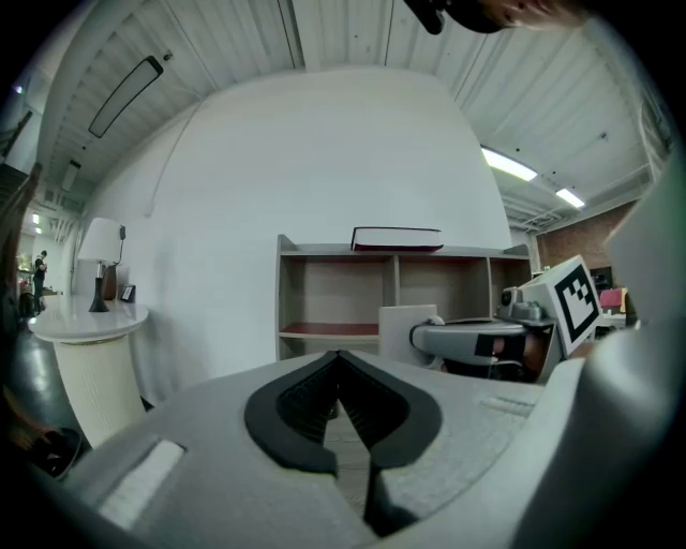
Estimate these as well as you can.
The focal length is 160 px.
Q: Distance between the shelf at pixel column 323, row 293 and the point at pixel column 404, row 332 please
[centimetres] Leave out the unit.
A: 39.7
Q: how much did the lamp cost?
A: can't tell the lamp's price from a photo.
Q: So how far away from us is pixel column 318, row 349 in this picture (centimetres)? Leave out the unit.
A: 50.5
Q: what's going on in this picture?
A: a gripper's view of a room with a shelving unit against a white wall, a lamp on a round-topped table to the left, and a black and white square marker on the right.
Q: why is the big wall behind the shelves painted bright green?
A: it's not green, it's white.
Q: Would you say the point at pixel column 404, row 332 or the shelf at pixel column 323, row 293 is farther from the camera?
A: shelf
